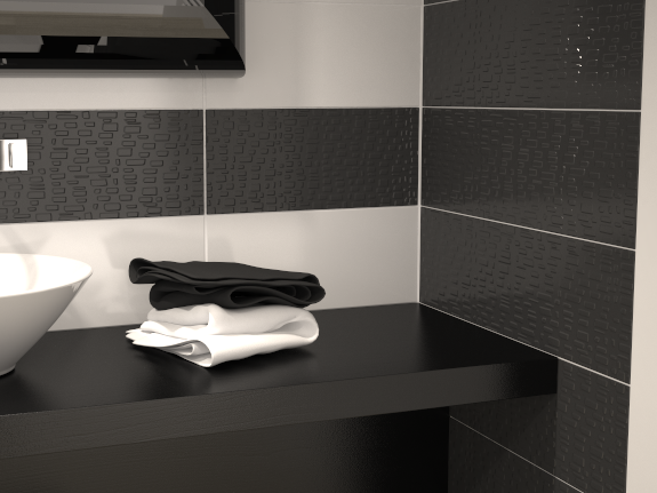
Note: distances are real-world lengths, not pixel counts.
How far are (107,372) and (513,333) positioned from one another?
3.24ft

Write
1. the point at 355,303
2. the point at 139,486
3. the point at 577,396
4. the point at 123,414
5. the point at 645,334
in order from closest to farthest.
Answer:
the point at 123,414
the point at 645,334
the point at 577,396
the point at 139,486
the point at 355,303

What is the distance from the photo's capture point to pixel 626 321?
84.0 inches

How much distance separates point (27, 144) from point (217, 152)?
49 cm

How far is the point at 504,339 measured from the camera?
252cm

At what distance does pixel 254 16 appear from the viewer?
8.65 ft

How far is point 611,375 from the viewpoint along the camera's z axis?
219cm

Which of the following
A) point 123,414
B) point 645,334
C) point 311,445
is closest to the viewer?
point 123,414

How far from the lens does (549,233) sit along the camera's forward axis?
236cm

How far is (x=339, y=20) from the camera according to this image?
273cm

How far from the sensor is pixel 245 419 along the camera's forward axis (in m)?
2.07

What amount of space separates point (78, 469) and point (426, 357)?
879 mm

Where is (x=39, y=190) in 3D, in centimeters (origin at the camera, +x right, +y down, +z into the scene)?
(-72, -14, 248)

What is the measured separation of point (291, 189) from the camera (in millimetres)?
2748

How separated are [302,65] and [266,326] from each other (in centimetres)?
77

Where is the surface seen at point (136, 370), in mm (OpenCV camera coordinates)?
(-418, 269, 2192)

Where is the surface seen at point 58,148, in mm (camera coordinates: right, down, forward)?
(-673, -245, 2481)

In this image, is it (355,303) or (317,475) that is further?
(355,303)

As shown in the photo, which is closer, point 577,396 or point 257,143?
point 577,396

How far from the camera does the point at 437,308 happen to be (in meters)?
2.85

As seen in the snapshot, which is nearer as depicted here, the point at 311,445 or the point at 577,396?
the point at 577,396

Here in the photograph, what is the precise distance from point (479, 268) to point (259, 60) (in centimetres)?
79

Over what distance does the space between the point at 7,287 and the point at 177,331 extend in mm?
421
